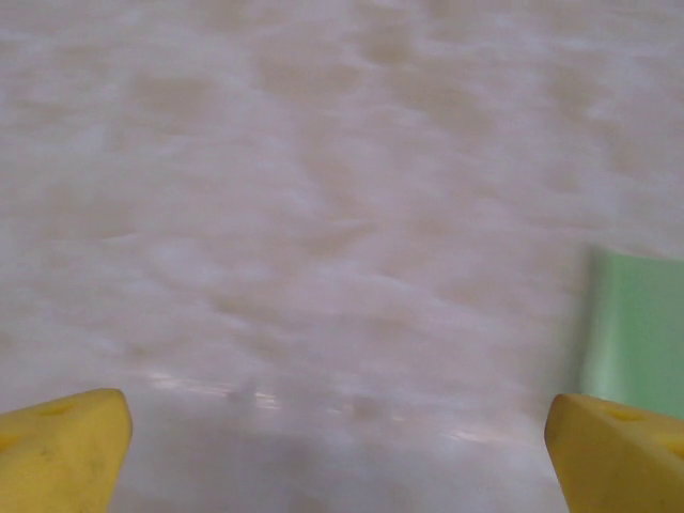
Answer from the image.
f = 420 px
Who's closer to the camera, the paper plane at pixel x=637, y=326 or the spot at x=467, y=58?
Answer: The paper plane at pixel x=637, y=326
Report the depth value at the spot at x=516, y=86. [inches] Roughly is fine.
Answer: Approx. 11 inches
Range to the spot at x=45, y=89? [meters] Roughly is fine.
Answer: Approx. 0.26 meters
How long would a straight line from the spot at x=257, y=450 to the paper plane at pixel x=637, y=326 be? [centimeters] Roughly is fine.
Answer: Approx. 23 centimeters
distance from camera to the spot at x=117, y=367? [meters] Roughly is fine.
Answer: Approx. 0.22 meters
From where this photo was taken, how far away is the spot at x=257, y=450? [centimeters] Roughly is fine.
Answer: Approx. 21 centimeters
